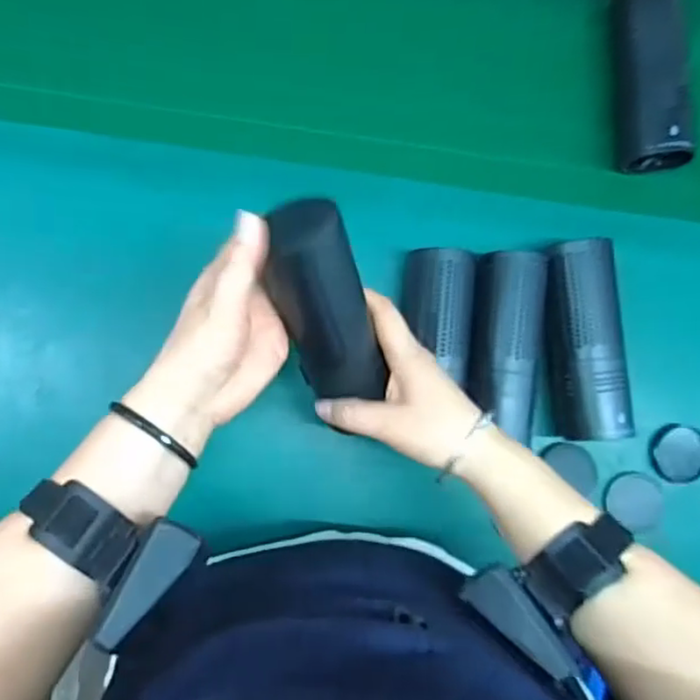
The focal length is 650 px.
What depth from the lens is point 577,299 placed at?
54.7 centimetres

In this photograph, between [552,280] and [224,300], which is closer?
[224,300]

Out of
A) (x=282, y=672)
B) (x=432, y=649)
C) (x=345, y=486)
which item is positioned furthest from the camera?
(x=345, y=486)

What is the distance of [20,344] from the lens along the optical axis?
530mm

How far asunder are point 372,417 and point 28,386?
12.01 inches

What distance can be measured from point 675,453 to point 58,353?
540 millimetres

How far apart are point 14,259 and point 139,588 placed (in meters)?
0.34

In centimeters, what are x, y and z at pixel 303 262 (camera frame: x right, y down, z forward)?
(-2.7, -4.9, 37.1)

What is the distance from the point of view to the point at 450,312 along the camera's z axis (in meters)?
0.53

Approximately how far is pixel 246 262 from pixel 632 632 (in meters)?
0.28

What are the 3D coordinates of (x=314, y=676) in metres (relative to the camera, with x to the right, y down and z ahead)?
(-0.014, 0.132, 0.260)

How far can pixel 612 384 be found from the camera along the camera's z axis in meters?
0.55

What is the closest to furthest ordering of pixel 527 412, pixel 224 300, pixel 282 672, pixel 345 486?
1. pixel 282 672
2. pixel 224 300
3. pixel 527 412
4. pixel 345 486

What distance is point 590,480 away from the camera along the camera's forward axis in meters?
0.59

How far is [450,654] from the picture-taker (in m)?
0.31

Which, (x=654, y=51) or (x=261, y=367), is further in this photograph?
(x=654, y=51)

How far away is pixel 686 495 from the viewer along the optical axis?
60.4cm

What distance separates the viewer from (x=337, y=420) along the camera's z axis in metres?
0.43

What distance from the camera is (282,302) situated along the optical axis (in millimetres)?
401

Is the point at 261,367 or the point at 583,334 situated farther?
the point at 583,334

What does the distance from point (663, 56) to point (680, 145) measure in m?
0.07

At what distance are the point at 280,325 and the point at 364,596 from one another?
169mm

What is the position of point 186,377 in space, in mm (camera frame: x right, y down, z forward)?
(-90, 15, 352)
